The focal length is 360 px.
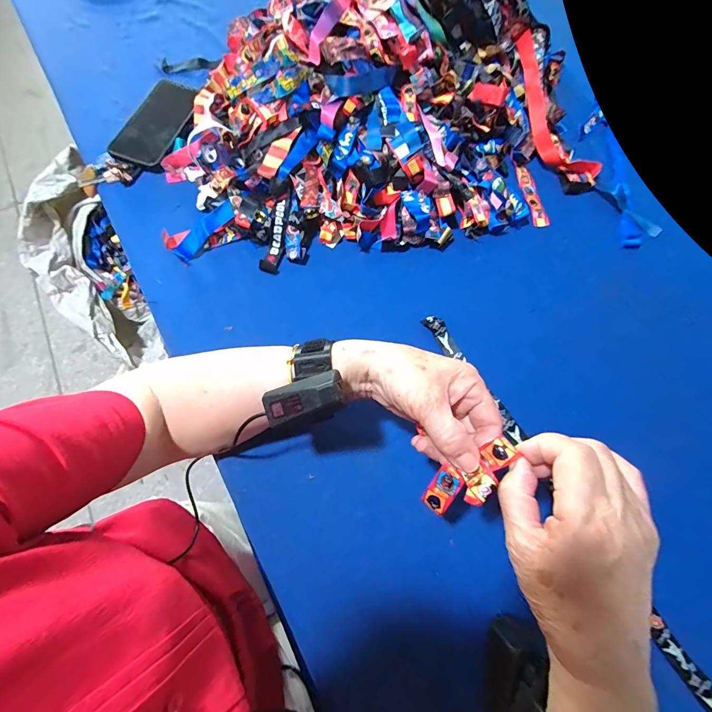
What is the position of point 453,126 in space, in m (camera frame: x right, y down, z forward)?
(0.133, -0.313, 0.486)

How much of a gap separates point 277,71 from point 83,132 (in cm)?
33.2

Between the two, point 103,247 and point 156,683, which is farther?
point 103,247

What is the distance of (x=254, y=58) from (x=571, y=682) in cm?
70.7

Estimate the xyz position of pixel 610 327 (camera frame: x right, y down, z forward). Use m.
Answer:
(0.331, -0.037, 0.463)

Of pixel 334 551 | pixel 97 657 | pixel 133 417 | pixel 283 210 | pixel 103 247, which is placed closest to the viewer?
pixel 97 657

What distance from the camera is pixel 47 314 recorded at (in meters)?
1.271

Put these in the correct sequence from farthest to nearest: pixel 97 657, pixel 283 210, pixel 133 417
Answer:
pixel 283 210
pixel 133 417
pixel 97 657

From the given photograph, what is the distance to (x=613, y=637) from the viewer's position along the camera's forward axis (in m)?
0.202

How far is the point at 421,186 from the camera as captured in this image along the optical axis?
45.1 cm

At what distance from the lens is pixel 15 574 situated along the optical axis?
18.7 centimetres

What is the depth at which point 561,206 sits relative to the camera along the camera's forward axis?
50.2cm

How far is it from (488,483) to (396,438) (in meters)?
0.128

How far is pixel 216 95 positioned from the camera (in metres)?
0.517

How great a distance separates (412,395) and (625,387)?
0.333 m

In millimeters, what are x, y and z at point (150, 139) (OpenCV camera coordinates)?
(-295, -311, 511)

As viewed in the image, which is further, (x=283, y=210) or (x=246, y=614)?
(x=283, y=210)

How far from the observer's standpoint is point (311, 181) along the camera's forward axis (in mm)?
457

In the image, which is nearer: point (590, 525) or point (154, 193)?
point (590, 525)

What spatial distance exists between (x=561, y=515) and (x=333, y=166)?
0.442 m

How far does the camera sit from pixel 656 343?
45.1 centimetres

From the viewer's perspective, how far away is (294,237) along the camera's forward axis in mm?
450

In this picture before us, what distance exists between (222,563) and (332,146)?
0.521m
